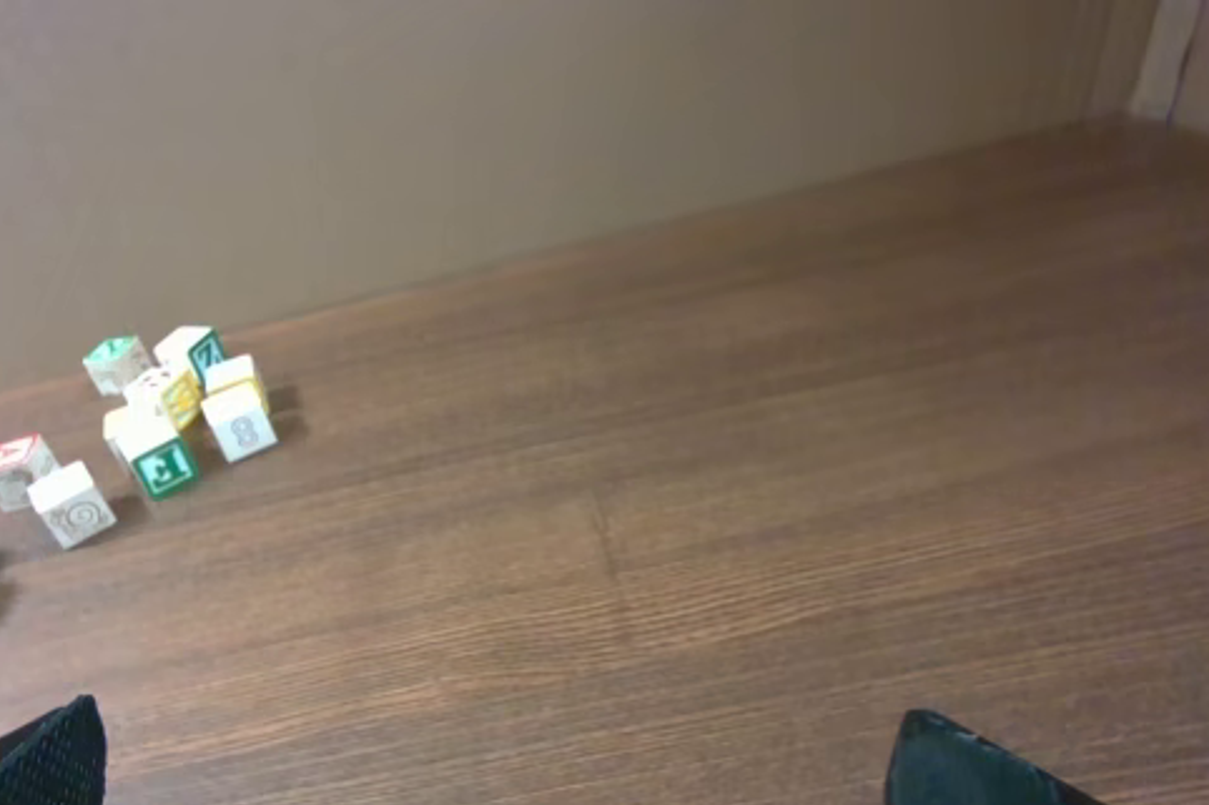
To grasp the pale wooden cube @ (66, 500), the gripper must open about 30 mm.
The camera depth at the pale wooden cube @ (66, 500) is 421 mm.
